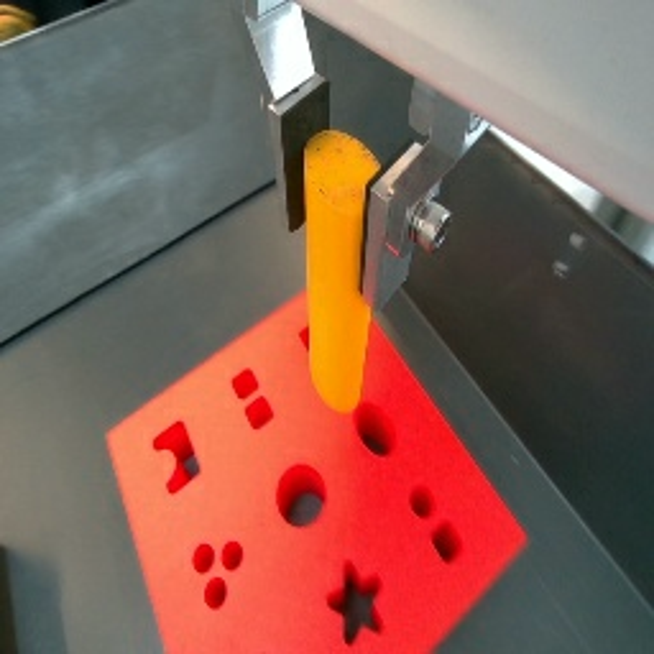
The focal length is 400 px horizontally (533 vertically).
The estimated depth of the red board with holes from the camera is 28.7cm.
